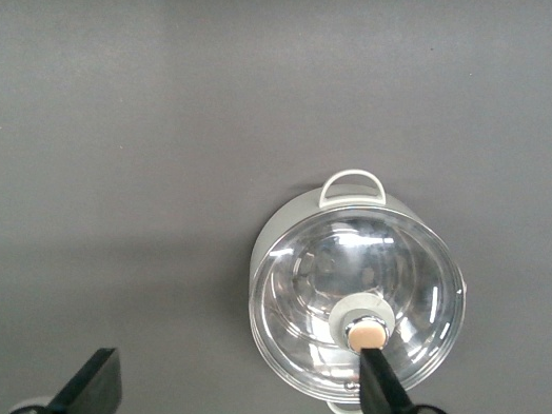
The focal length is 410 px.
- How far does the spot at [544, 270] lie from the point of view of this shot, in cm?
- I'd estimate 59.2cm.
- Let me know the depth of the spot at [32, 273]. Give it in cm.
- 57.6cm or so.
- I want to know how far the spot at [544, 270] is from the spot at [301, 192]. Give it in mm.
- 367mm or so.
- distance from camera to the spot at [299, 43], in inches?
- It's roughly 20.4in from the lens.
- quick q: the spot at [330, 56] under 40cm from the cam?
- No
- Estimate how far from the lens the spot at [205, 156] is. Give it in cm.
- Estimated at 54.6cm.
